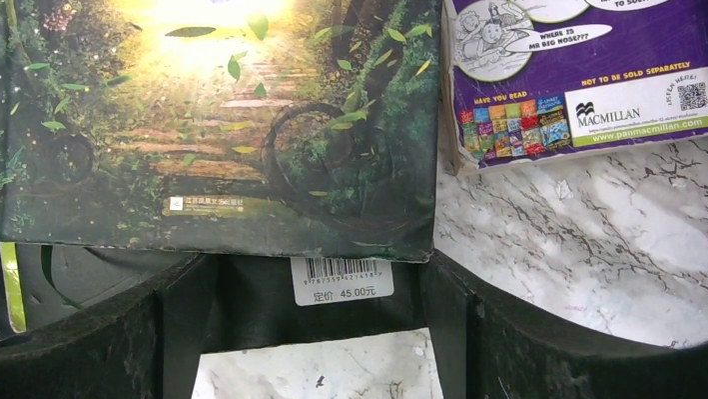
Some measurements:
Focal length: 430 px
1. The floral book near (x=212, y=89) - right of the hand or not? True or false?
False
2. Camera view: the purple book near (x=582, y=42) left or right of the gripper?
Right
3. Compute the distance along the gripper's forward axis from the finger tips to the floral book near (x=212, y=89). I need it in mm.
27 mm
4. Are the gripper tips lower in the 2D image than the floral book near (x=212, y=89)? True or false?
True
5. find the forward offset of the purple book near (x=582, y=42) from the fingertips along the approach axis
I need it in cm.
11.5 cm
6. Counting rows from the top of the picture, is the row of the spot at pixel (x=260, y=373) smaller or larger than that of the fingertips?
Larger
